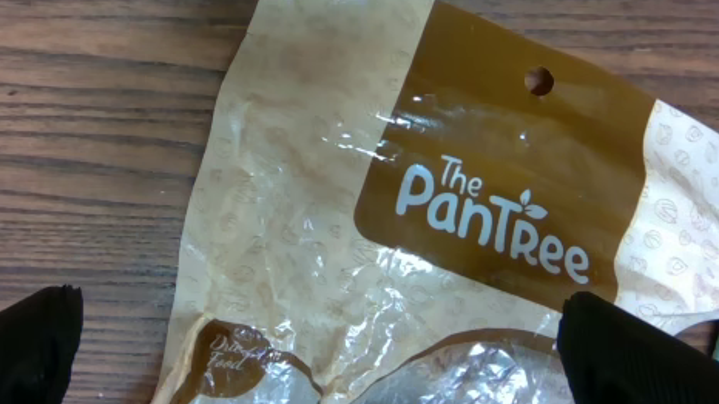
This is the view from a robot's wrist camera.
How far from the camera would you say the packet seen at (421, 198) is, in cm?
12.5 centimeters
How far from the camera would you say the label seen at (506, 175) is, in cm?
12.8 centimeters
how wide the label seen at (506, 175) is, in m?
0.069 meters
